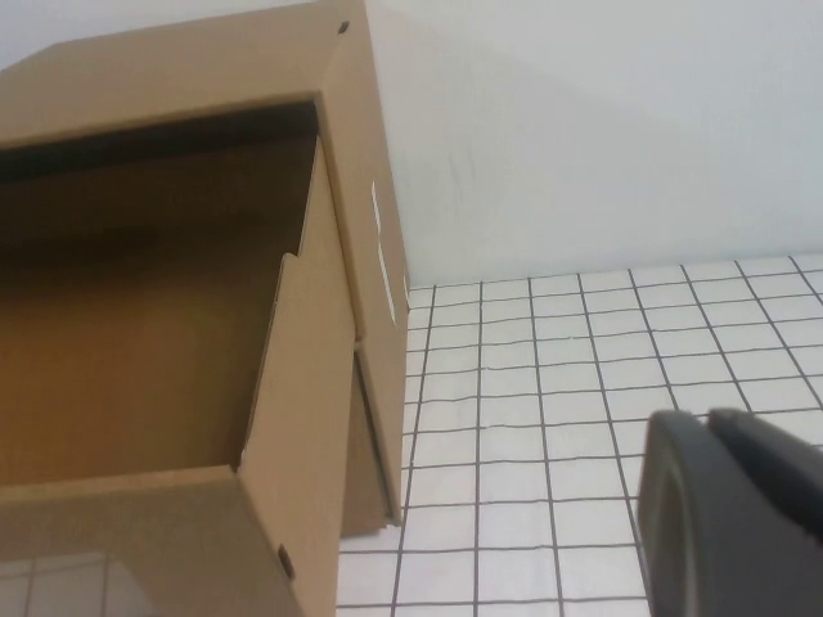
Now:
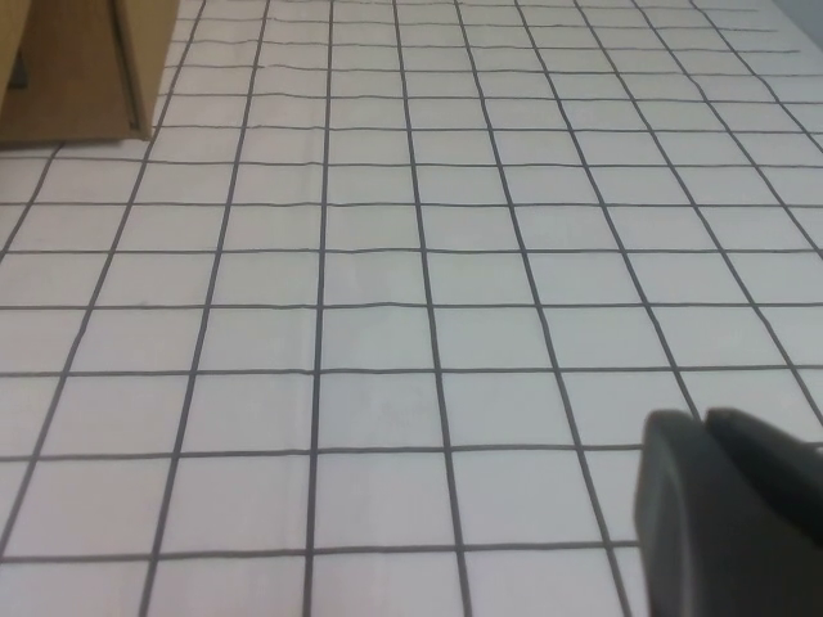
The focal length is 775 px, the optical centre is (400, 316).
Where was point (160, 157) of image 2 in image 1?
[411, 546]
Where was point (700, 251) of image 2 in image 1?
out of view
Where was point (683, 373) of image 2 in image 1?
out of view
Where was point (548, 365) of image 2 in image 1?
out of view
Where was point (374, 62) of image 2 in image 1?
[582, 411]
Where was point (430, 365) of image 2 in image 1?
out of view
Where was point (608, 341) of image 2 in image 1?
out of view
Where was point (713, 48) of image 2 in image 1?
out of view
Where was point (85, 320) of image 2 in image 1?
out of view
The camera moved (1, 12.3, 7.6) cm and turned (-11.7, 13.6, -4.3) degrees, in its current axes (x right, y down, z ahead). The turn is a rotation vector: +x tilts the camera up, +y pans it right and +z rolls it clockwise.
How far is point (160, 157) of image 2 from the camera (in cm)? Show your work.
Match in image 1: (411, 546)
Lens distortion: small
Corrected for the turn = (411, 546) rotated by (11.7, -13.6, 4.3) degrees = (215, 378)
Parallax in y = 378 - 157 = 221 px
Pixels from centre = 378 - 316 = 62 px
Depth = (focal length × move down - pixels from centre × move ahead) / parallax = (775 × 12.3 - 62 × 7.6) / 221 = (9532.5 - 471.2) / 221 = 9061.3 / 221 = 41.0 cm
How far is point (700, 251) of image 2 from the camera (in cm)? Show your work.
Match in image 1: out of view, so can't triangulate
Depth ≈ 37.6 cm
